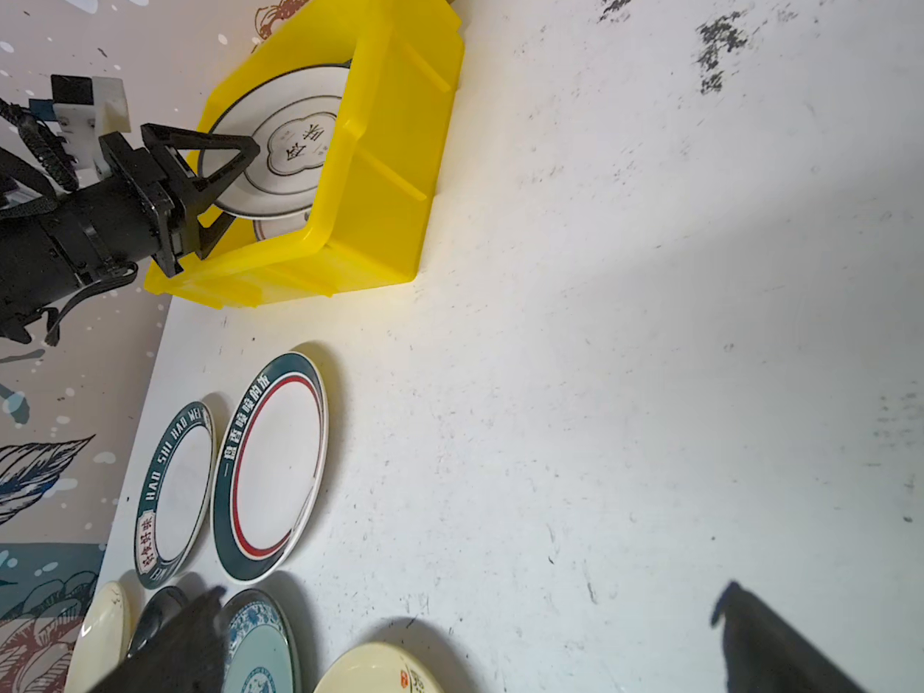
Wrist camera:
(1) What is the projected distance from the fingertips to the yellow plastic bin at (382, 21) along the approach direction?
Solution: ~351 mm
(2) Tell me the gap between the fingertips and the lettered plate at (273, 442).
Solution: ~400 mm
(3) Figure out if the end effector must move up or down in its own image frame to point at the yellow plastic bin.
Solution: Up
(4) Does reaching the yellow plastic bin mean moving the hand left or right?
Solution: Left
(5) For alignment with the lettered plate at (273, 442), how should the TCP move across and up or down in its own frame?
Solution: Left: 178 mm and down: 198 mm
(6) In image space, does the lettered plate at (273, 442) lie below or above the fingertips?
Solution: Above
